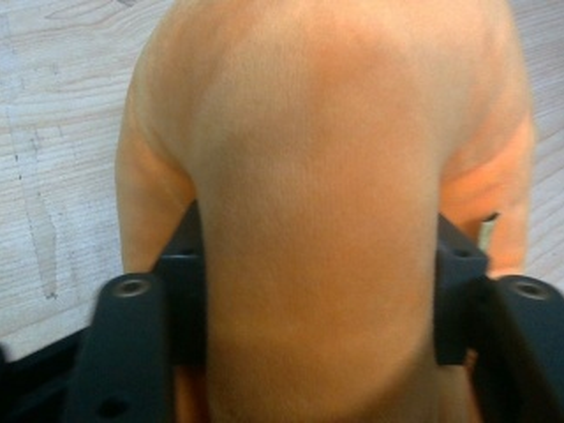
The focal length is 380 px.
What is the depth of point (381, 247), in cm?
7.0
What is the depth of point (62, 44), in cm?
18.9
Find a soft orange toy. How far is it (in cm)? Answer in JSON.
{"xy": [326, 115], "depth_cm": 7.1}
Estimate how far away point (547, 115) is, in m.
0.175
